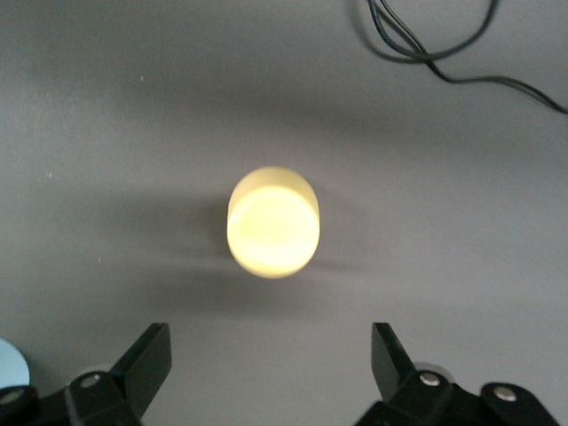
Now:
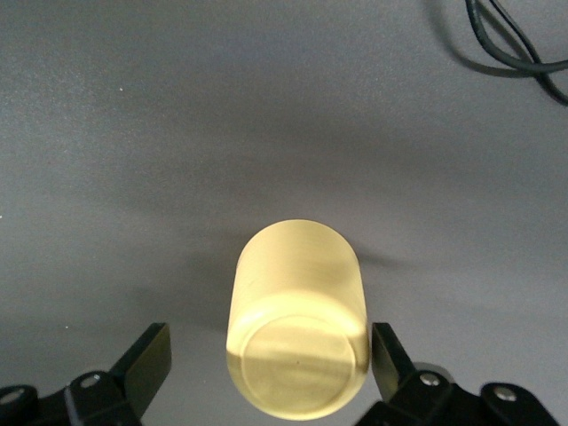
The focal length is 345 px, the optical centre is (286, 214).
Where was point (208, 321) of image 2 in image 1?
[207, 249]
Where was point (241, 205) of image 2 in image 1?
[230, 159]
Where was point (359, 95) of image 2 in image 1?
[310, 78]
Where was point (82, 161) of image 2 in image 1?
[111, 131]
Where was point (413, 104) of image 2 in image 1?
[347, 84]
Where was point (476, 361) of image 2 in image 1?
[406, 270]
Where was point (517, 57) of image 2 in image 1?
[413, 51]
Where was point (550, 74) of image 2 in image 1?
[435, 61]
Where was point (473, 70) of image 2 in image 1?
[385, 60]
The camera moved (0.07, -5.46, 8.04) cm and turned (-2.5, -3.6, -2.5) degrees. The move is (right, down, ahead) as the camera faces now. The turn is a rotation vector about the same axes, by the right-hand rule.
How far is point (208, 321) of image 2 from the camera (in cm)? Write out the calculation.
Match in image 1: (207, 249)
Lens distortion: small
With the camera's turn undone = (207, 249) rotated by (2.5, 3.6, 2.5) degrees = (229, 231)
Shift in y = 231 - 321 = -90 px
Pixels from centre = 231 - 214 = 17 px
Depth = (focal length * move down - pixels from centre * move ahead) / shift = (345 * (-5.46) - 17 * 8.04) / (-90) = (-1883.7 - 136.68) / (-90) = -2020.38 / (-90) = 22.4 cm
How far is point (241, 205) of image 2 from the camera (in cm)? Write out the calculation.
Match in image 1: (230, 159)
Lens distortion: small
With the camera's turn undone = (230, 159) rotated by (2.5, 3.6, 2.5) degrees = (254, 142)
Shift in y = 142 - 205 = -63 px
Pixels from centre = 142 - 214 = -72 px
Depth = (focal length * move down - pixels from centre * move ahead) / shift = (345 * (-5.46) - (-72) * 8.04) / (-63) = (-1883.7 - (-578.88)) / (-63) = -1304.82 / (-63) = 20.7 cm
